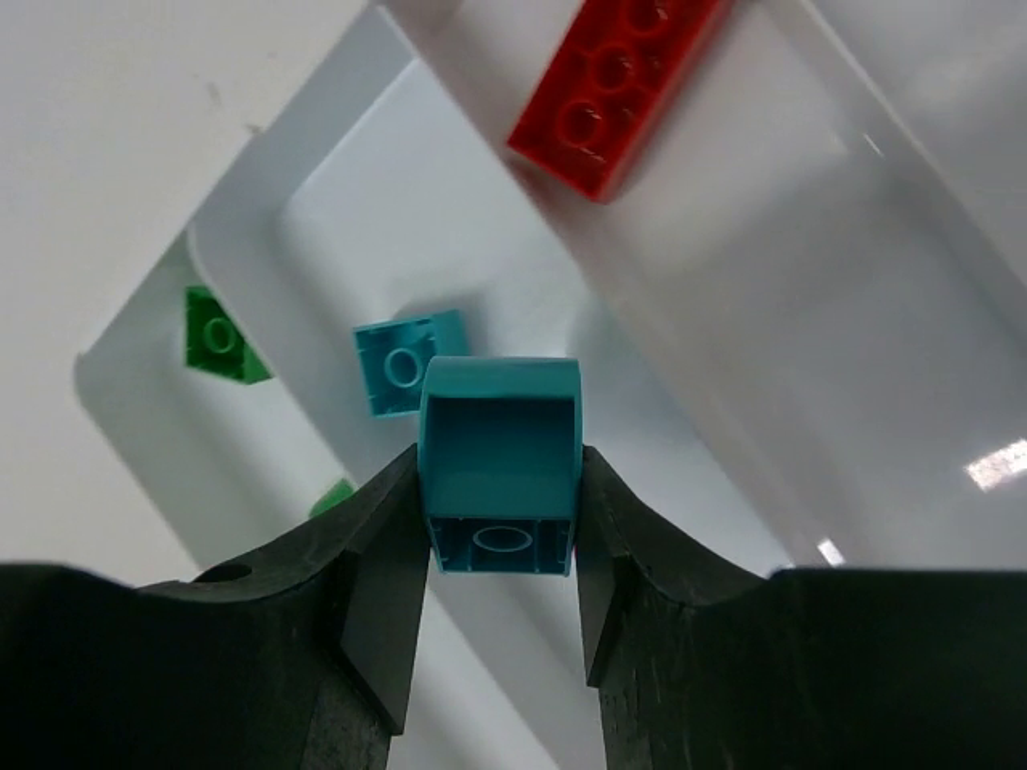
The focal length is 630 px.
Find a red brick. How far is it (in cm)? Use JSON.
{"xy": [618, 81], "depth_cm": 17.1}
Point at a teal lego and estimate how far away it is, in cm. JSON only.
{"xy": [498, 421], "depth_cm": 12.7}
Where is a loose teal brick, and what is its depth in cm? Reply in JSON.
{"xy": [409, 361], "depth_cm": 20.7}
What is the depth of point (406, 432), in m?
0.235
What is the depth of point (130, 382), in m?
0.255
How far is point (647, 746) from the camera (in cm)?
6.9
